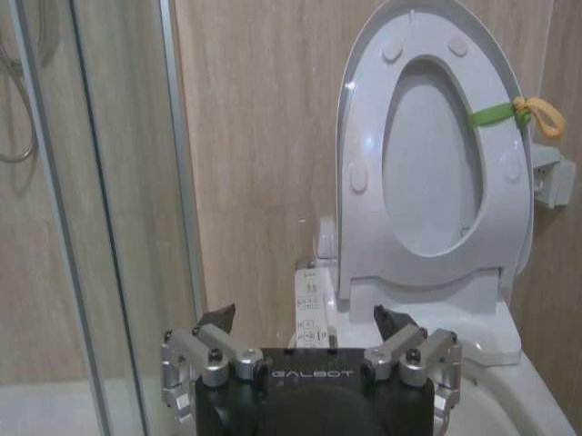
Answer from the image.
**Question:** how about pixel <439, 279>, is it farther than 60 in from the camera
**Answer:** no

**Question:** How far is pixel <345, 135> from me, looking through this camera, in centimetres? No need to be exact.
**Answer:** 57 cm

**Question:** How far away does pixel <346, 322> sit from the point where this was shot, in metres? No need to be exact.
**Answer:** 0.61 m

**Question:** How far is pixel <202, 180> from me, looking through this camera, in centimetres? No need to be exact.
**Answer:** 94 cm

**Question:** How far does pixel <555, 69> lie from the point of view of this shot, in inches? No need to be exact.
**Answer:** 33 in

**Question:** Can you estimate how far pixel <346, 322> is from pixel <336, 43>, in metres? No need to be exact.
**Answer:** 0.60 m

